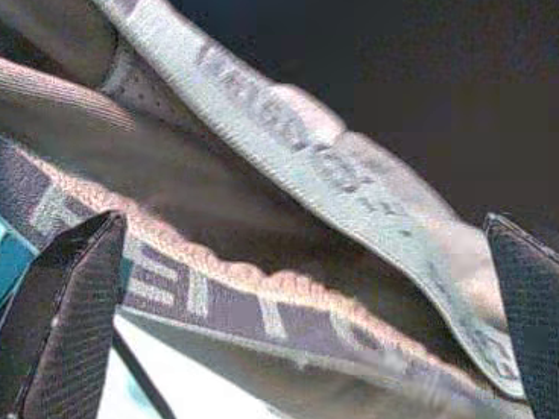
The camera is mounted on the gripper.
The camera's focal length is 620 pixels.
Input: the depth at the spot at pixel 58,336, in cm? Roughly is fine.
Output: 8
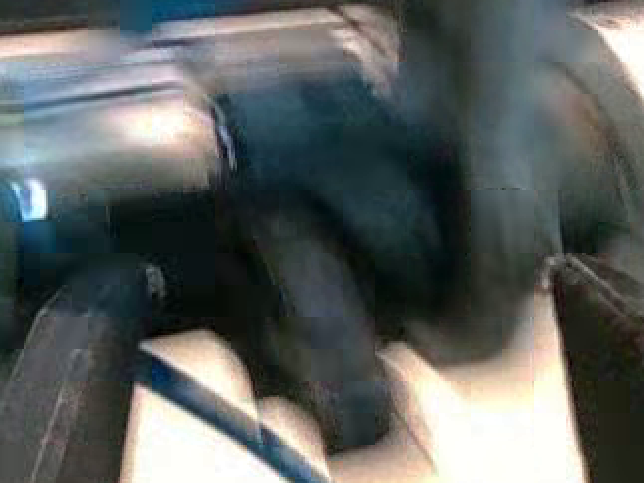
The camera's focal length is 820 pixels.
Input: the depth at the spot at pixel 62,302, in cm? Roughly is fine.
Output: 9
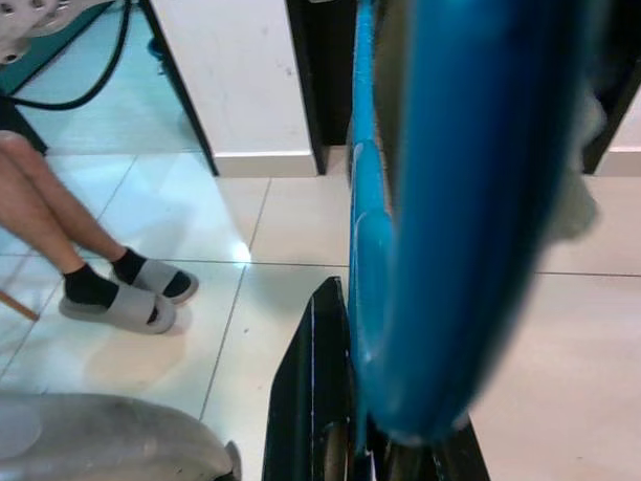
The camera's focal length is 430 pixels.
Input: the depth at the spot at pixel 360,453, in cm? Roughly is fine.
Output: 8
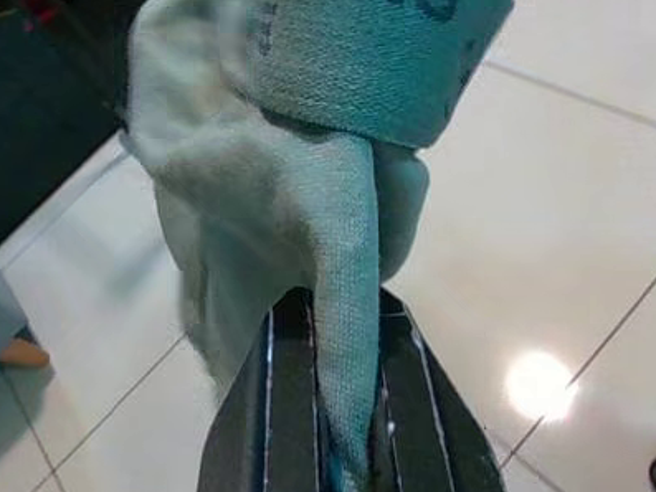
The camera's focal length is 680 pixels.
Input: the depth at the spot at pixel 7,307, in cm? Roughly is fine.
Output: 115
